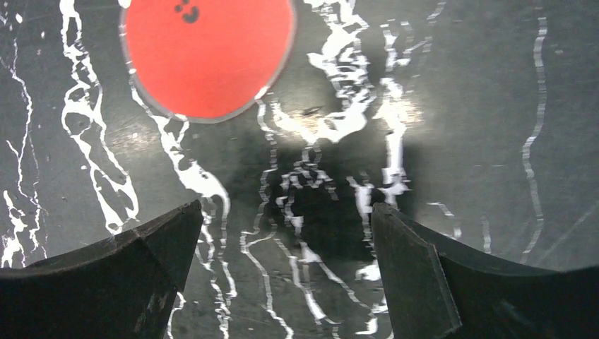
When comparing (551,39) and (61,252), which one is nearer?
(551,39)

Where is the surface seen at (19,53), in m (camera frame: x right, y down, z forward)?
(-0.152, -0.065, 0.165)

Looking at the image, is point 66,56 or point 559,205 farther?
point 66,56

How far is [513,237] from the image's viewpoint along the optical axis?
146mm

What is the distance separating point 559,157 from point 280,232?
13.6 cm

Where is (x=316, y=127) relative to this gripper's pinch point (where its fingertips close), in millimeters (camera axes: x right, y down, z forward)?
(16, -40, 0)

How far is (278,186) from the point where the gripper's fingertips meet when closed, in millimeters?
14

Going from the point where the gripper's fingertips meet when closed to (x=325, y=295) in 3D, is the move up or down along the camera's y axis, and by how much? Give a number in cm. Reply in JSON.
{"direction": "down", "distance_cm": 5.0}

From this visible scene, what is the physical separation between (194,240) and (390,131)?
10.5cm

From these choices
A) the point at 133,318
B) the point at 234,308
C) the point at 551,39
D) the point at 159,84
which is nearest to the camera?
the point at 133,318

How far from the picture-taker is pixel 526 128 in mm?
135

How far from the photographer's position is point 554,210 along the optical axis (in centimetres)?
14.1

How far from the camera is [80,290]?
0.07 meters

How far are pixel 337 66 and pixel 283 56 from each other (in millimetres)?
26

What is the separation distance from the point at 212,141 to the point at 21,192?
0.421 feet

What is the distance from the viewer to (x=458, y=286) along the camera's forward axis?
7.0 cm

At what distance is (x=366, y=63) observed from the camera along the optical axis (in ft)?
0.46

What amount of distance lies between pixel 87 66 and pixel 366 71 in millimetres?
145

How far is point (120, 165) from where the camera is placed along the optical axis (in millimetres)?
170

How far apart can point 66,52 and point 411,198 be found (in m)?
0.19

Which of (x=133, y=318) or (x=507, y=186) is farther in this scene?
(x=507, y=186)

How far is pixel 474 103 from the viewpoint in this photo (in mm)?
137

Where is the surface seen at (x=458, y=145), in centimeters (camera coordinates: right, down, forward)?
(7.4, -1.2, 14.1)

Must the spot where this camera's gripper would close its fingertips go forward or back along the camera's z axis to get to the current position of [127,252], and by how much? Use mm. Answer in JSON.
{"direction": "back", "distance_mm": 63}

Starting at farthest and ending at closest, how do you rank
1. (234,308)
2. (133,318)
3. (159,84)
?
(234,308)
(159,84)
(133,318)

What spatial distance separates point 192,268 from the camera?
0.18 m

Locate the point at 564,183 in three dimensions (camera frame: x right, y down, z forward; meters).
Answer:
(0.120, 0.005, 0.138)
